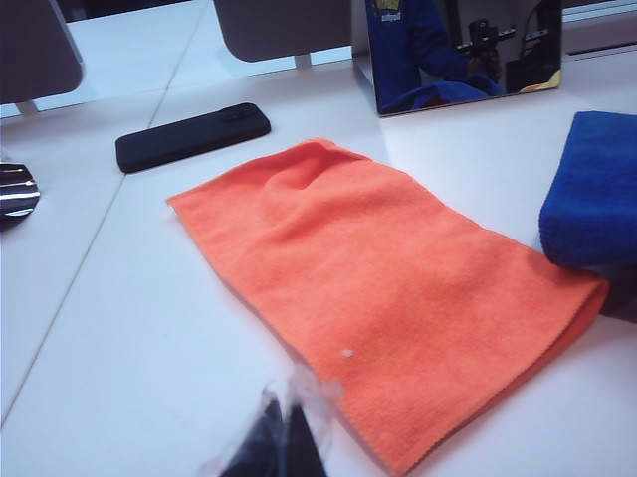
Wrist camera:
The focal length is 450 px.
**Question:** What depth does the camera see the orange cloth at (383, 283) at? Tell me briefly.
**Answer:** The orange cloth at (383, 283) appears at a camera distance of 25.6 centimetres.

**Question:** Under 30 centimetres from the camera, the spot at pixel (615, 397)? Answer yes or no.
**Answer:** yes

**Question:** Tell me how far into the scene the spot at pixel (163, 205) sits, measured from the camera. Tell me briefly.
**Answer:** The spot at pixel (163, 205) appears at a camera distance of 39.9 centimetres.

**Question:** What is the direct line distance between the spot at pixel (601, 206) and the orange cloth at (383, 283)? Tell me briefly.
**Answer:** The spot at pixel (601, 206) and the orange cloth at (383, 283) are 11.8 centimetres apart.

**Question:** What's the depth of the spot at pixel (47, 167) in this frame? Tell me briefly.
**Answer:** The spot at pixel (47, 167) lies at roughly 49.6 centimetres from the camera.

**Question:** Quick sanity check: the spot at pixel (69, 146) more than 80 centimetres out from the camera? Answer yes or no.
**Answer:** no

